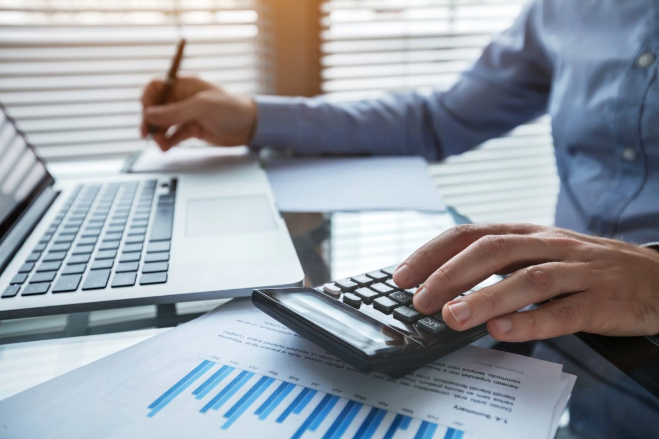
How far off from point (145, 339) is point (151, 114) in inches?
20.0

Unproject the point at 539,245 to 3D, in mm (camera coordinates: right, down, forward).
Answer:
(165, 21, 416)

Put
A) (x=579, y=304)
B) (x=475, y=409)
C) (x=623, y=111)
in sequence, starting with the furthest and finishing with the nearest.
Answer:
(x=623, y=111) > (x=579, y=304) > (x=475, y=409)

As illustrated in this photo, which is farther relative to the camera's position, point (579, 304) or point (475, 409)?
point (579, 304)

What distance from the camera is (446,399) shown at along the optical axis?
1.04ft

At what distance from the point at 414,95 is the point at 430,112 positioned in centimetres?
4

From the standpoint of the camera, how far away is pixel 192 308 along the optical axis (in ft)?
1.42

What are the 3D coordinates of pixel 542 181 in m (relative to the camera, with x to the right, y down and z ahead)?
(0.66, -0.12, 1.64)

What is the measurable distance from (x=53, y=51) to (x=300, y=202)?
0.76 metres

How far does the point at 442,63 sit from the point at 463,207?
401 mm

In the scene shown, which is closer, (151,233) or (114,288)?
(114,288)

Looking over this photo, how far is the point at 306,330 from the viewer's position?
35 centimetres

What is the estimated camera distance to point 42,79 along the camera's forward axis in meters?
1.11

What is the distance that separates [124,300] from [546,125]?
147cm

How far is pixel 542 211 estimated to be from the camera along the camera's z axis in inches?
65.4

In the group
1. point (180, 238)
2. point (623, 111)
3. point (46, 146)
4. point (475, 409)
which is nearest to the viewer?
point (475, 409)

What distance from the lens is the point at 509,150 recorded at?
157cm

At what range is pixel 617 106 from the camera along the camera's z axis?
668mm

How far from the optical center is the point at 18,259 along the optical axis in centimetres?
48

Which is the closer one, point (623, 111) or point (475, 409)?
point (475, 409)

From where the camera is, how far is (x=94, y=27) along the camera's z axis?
110cm

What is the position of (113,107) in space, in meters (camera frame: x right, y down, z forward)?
(-0.48, -0.25, 1.17)

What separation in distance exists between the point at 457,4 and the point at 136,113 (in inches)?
33.3
